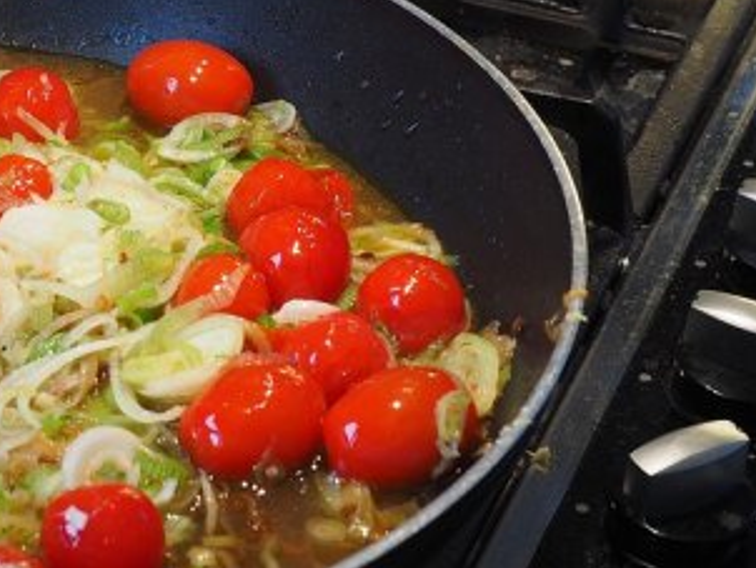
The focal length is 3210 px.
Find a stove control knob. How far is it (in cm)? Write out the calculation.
Position in the image: (684, 499)
Endpoints: (647, 564), (729, 421)
Size in pixels = √((729 − 647)² + (564 − 421)²) = 165 px
Real size ≈ 4.1 cm
Depth = focal length × real size ÷ size in pixels = 3210 × 4.1 ÷ 165 = 79.8 cm
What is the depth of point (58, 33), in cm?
99.9
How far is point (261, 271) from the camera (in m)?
0.884
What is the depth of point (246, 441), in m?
0.823
